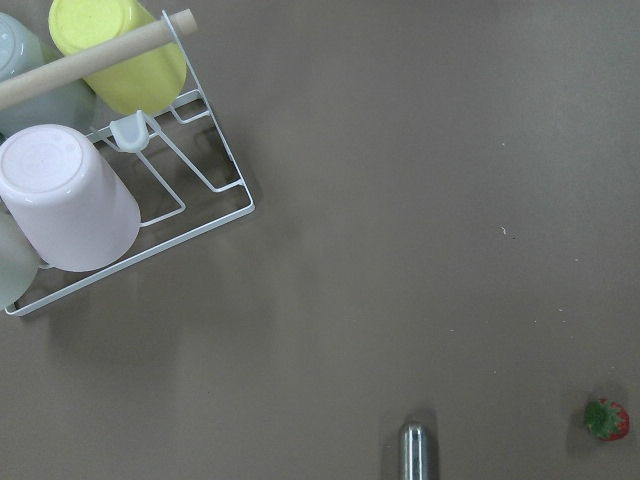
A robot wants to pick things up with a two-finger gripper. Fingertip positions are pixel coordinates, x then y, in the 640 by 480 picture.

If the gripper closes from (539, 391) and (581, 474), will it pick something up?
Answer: No

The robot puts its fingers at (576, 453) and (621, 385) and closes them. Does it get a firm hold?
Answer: Yes

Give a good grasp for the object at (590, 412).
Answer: [[568, 417], [631, 419]]

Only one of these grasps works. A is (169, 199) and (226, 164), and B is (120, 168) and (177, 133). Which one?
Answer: B

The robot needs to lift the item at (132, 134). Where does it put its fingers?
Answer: [[105, 161], [183, 122]]

